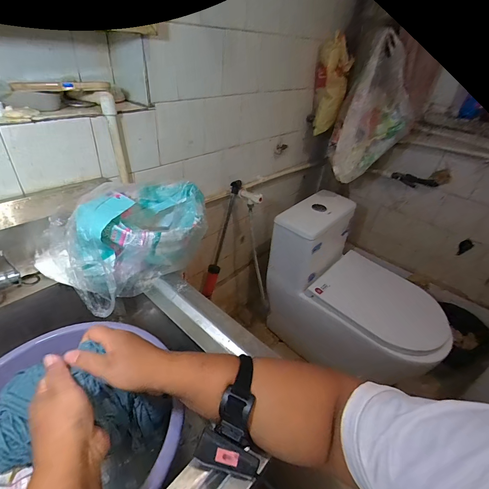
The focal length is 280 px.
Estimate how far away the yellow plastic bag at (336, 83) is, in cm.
112.4
